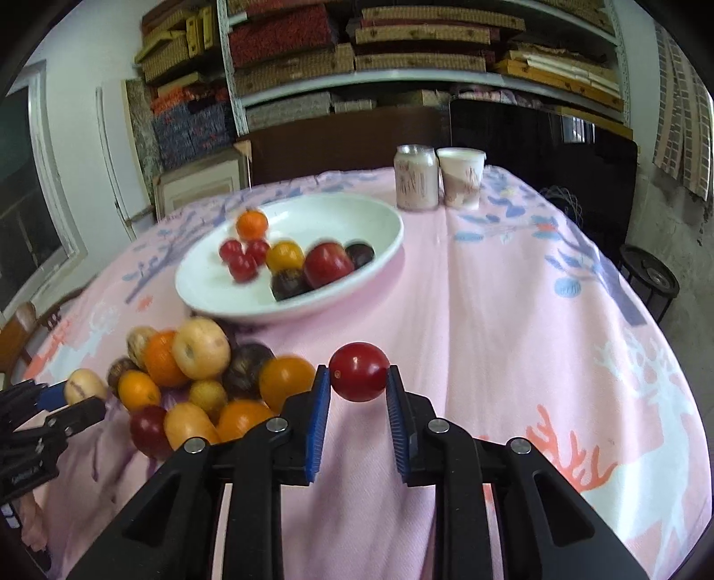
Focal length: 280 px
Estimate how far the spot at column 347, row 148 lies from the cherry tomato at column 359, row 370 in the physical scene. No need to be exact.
1.12 m
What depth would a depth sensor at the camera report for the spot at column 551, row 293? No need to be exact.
0.20 m
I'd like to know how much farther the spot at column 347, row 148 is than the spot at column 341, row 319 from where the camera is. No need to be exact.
0.78 m
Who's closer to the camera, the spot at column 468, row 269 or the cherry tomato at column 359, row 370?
The cherry tomato at column 359, row 370
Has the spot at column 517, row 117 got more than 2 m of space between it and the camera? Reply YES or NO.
NO
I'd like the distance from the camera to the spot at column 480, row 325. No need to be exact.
0.19 m
